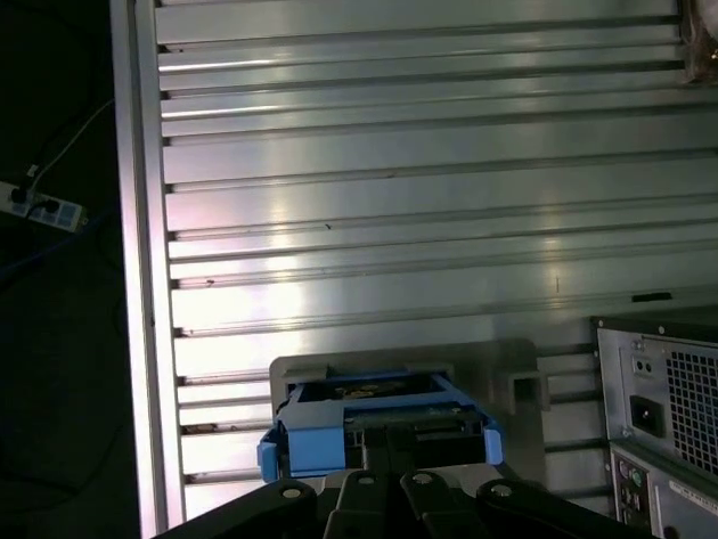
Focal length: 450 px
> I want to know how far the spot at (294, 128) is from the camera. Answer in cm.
38.1 centimetres
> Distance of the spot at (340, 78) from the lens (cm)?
38.4 centimetres
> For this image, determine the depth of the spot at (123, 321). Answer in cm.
117.0 centimetres
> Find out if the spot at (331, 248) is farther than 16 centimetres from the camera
Yep
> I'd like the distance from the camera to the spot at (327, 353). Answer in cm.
36.8 centimetres
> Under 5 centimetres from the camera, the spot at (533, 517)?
Nope
